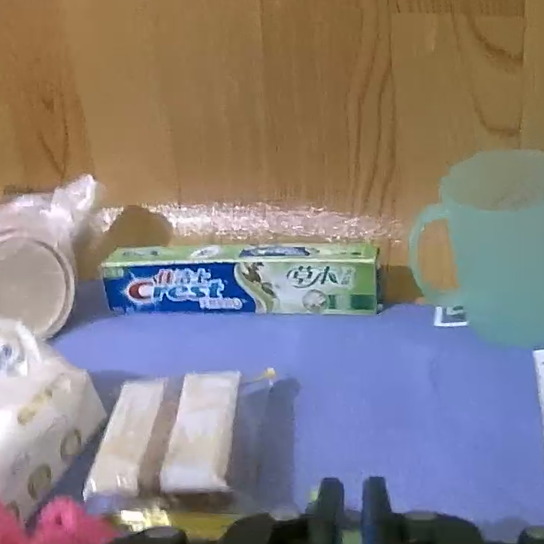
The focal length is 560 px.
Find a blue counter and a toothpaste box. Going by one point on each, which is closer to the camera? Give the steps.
Blue counter: at (402, 387), depth ≈ 30.3 cm
Toothpaste box: at (242, 281), depth ≈ 36.7 cm
Compare the depths: 30.3 < 36.7
Answer: blue counter
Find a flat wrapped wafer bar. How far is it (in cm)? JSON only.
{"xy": [179, 438], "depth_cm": 23.3}
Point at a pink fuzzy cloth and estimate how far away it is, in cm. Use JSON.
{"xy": [45, 534], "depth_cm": 16.8}
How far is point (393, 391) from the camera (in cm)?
30.0
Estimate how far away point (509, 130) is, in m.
0.351
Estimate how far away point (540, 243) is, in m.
0.287
